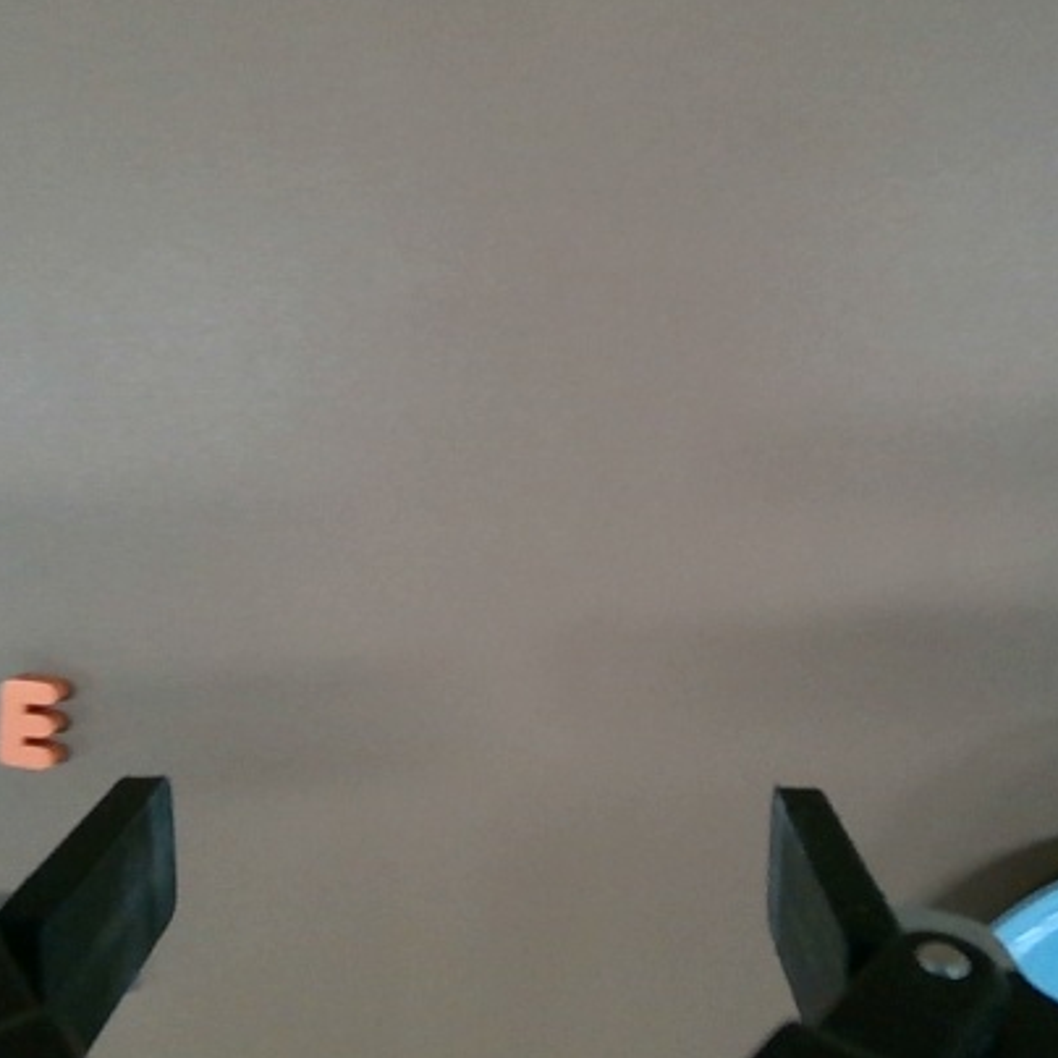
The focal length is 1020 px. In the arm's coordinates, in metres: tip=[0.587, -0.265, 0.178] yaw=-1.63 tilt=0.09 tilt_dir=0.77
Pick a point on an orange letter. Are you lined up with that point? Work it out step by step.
Orange letter: at (24, 721)
Where the gripper would land: (544, 618)
Offset right in the picture ≈ -0.184 m
Offset up in the picture ≈ -0.036 m
Picture right, in the arm's axes = (cos(yaw), sin(yaw)) = (cos(-1.63), sin(-1.63)) = (-0.059, -0.998)
Picture up, in the arm's axes = (-sin(yaw), cos(yaw)) = (0.998, -0.059)
Move = offset right * picture right + offset up * picture up = -0.184 * (-0.059, -0.998) + (-0.036) * (0.998, -0.059) = (-0.025, 0.186) m
Target = tip + move = (0.587, -0.265) + (-0.025, 0.186) = (0.562, -0.079) m
Length of the move = sqrt((-0.025)^2 + 0.186^2) = 0.188 m
Lined up (within 0.02 m)? 0.188 >= 0.02, so no
